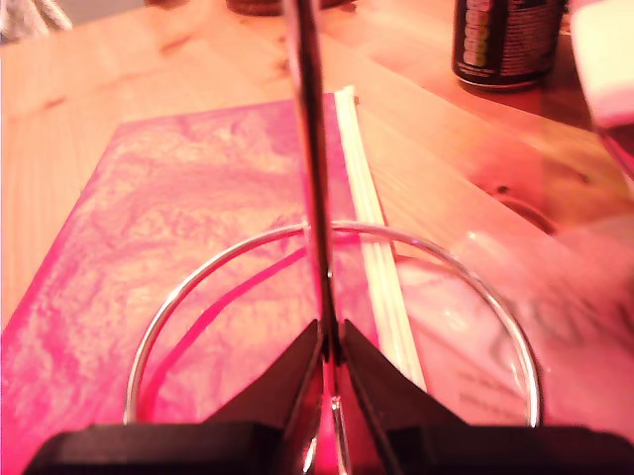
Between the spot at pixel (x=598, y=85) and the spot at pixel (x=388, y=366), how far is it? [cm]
Around 13.3 centimeters, point to point.
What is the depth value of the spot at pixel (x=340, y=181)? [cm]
I'd say 24.3 centimeters.
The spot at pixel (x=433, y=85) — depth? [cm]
That's 31.6 centimeters.
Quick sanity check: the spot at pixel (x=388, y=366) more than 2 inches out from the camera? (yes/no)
yes
